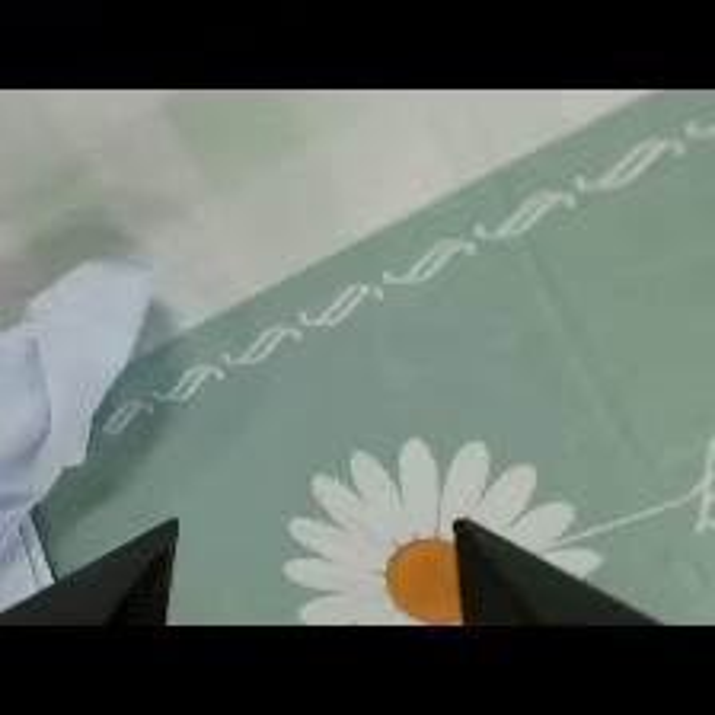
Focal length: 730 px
- From where this photo was taken, how far away is point [212, 154]? In inches, please. Tell me briefly.
- The camera is separated from point [212, 154] by 11.1 in.
- Tell me the distance between point [314, 218] and point [119, 228]. In inches, please. Answer in a sentence.
- Measured in 3D, the distance from point [314, 218] to point [119, 228] is 3.2 in.
- For the log: distance between point [167, 426] and point [256, 592]? In inches, please. Answer in a sentence.
- The segment joining point [167, 426] and point [256, 592] has a length of 3.2 in.
- Find the real distance, not the image one, between point [400, 285] and point [212, 154]. In inches, please. Answer in a sentence.
- Taking depth into account, point [400, 285] and point [212, 154] are 3.5 in apart.
- From this vantage point, how far off is point [400, 285]? In inches, please. Tell me briefly.
- Point [400, 285] has a depth from the camera of 10.9 in.
- Does the gap between the lens and point [167, 426] exceed 9 in?
- yes
- Range to point [256, 592]? In inches, please. Tell me briefly.
- The distance between the lens and point [256, 592] is 12.5 in.
- Estimate the distance from the camera to point [314, 218]. In inches, please. Tell me briefly.
- The distance from the camera to point [314, 218] is 10.9 in.
